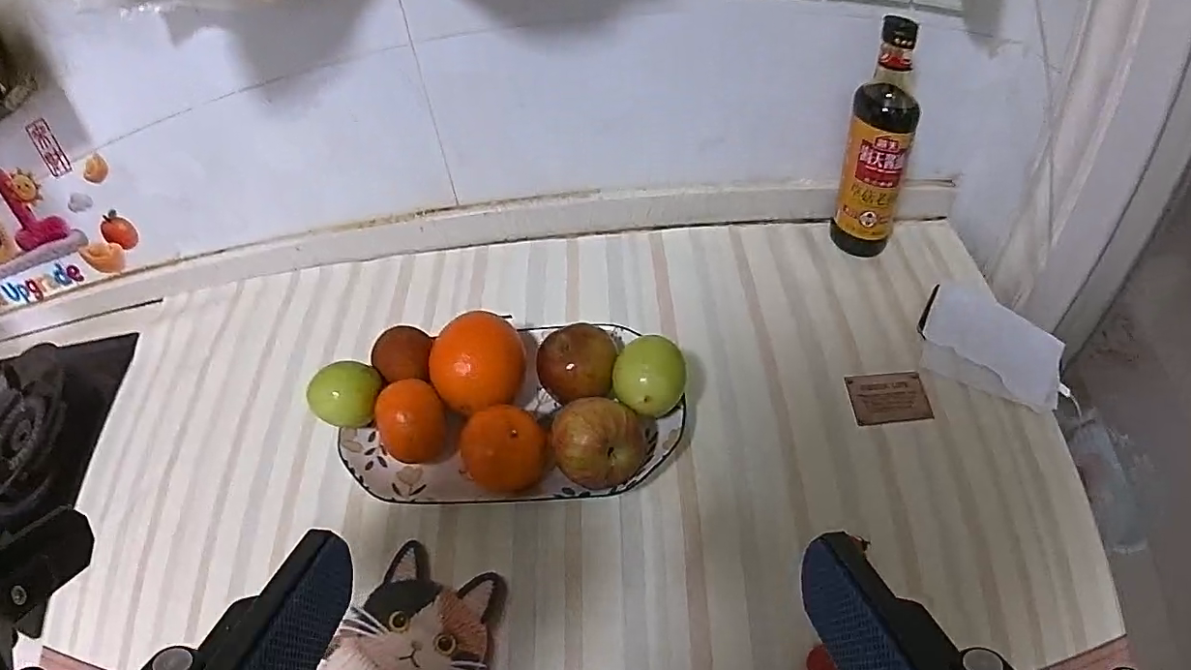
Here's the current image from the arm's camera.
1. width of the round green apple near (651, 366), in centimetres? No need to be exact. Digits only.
5
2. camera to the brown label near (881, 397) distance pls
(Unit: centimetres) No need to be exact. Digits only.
47
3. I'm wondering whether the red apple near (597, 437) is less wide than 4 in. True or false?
true
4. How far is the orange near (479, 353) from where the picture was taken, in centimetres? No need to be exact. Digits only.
44
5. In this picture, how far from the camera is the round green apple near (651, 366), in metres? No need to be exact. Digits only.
0.42
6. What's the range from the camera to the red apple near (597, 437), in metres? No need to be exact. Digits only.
0.40
